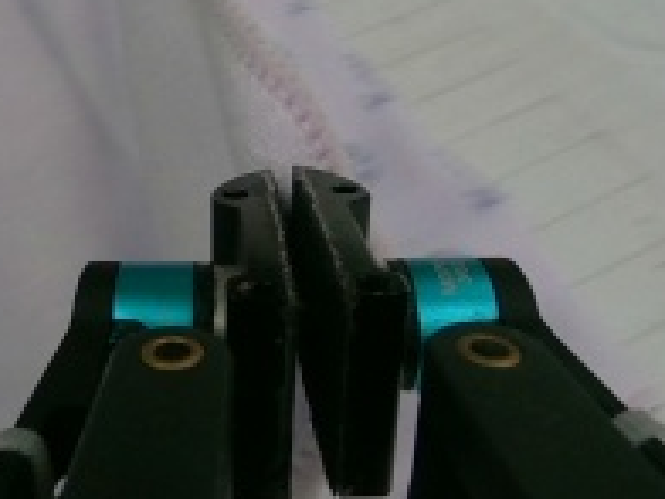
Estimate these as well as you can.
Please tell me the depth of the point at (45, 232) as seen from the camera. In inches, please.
8.4 inches
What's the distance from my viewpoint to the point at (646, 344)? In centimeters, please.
20.6 centimeters
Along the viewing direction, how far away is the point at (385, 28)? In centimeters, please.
26.9 centimeters
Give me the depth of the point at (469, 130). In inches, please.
9.6 inches
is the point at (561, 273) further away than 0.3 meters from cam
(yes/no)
no
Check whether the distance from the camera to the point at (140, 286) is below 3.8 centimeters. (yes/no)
no
